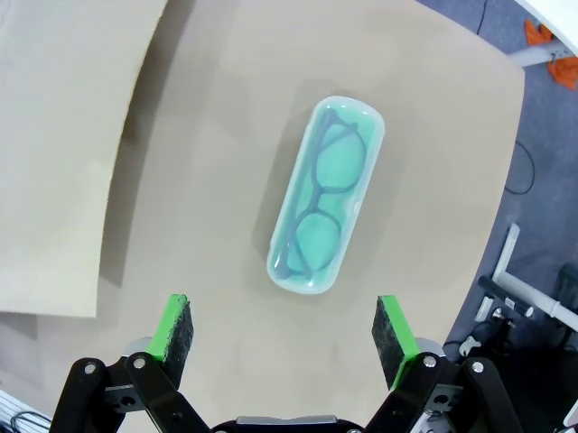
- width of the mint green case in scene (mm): 63
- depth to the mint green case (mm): 266
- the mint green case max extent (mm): 171
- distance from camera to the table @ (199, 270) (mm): 300
